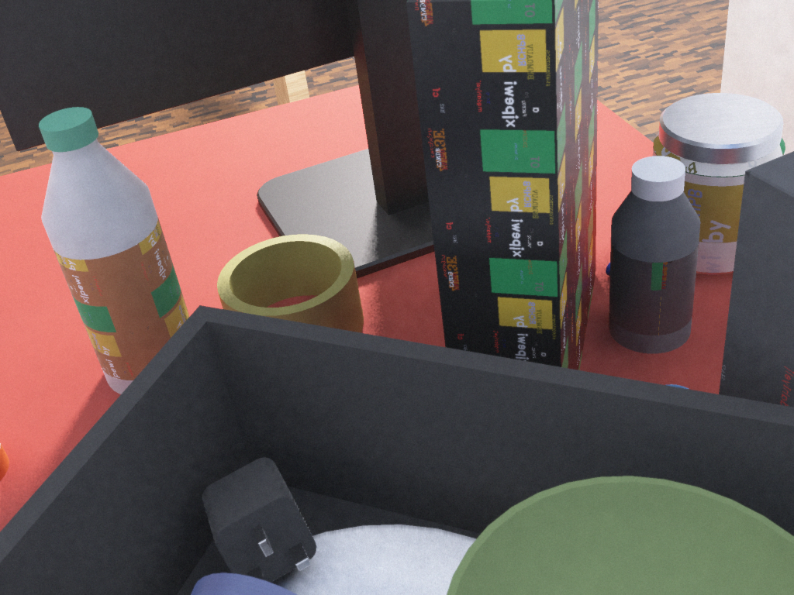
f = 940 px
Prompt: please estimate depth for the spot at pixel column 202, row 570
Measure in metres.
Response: 0.498

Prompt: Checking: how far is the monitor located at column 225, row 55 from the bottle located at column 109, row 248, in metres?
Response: 0.178

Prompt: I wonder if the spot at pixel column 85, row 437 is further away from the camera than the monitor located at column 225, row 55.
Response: no

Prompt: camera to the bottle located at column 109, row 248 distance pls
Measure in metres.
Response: 0.553

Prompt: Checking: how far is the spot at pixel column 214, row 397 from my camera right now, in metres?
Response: 0.494

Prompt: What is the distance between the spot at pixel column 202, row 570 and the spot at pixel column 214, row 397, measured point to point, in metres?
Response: 0.092

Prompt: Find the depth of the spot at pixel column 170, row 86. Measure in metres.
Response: 0.649

